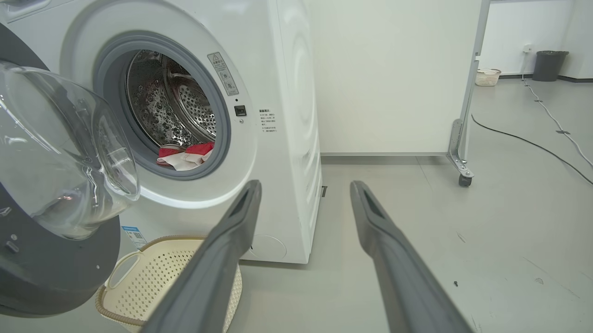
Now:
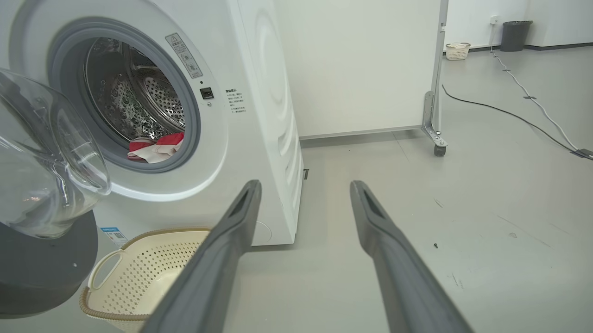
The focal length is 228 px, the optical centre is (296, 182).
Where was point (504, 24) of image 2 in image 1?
[538, 53]
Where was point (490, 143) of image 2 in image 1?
[519, 178]
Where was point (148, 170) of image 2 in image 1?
[175, 177]
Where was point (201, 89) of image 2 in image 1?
[235, 107]
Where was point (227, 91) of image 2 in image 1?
[260, 111]
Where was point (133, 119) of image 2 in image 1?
[164, 124]
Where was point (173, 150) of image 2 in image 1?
[201, 159]
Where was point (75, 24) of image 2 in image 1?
[124, 36]
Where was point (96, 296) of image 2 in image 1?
[110, 296]
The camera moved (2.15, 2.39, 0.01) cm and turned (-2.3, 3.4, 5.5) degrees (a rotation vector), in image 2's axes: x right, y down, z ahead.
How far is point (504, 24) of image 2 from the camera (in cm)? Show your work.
Match in image 1: (538, 53)
Lens distortion: too large to triangulate
Estimated depth: about 195.5 cm
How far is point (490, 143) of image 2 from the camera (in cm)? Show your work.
Match in image 1: (519, 178)
Lens distortion: too large to triangulate
Estimated depth: about 88.8 cm
